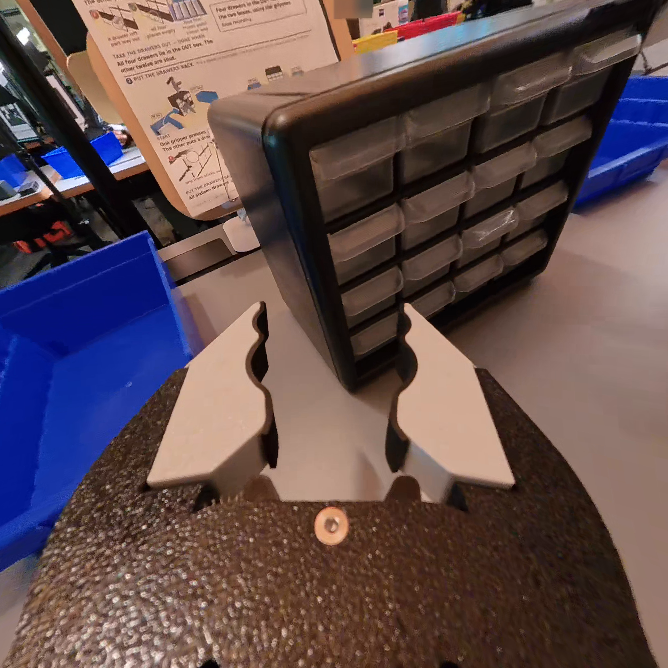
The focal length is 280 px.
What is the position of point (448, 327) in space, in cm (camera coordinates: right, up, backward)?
(12.1, 0.7, -29.7)

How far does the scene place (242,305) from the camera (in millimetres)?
395

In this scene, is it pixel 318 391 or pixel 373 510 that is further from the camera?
pixel 318 391

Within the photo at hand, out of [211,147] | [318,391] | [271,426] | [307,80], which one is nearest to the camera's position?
[271,426]

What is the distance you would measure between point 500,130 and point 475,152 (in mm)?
20

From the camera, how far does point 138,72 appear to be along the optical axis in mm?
341

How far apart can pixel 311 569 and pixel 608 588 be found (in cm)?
4.9

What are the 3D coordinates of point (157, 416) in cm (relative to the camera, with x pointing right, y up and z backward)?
(-4.7, -2.2, -7.5)

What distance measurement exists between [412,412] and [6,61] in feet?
2.867

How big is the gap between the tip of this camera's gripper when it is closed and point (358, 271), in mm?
54

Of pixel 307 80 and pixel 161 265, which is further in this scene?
pixel 161 265

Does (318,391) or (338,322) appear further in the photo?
(318,391)

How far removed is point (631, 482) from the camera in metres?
0.183

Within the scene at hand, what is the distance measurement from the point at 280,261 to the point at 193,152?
10.91 inches

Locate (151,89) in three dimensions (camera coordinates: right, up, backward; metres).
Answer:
(-0.226, 0.304, -0.348)

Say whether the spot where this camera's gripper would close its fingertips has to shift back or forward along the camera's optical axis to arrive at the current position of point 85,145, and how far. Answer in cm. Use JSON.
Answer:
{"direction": "forward", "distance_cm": 44.2}

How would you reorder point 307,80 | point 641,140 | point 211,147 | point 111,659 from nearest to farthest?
point 111,659 → point 307,80 → point 211,147 → point 641,140

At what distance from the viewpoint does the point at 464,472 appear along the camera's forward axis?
6.3cm

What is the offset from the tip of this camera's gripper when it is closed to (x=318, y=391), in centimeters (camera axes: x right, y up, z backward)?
(-1.5, -7.2, -12.4)

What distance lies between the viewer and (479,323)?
11.55 inches

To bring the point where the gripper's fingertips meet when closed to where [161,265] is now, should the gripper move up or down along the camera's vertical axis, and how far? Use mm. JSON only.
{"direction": "up", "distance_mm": 60}

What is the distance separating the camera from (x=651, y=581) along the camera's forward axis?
0.153 meters

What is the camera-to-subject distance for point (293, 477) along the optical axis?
226 mm

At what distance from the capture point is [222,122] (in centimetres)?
17.9

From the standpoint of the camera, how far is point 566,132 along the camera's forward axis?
0.682ft

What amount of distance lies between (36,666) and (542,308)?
36.8 cm

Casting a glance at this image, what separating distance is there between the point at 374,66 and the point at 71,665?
0.743 feet
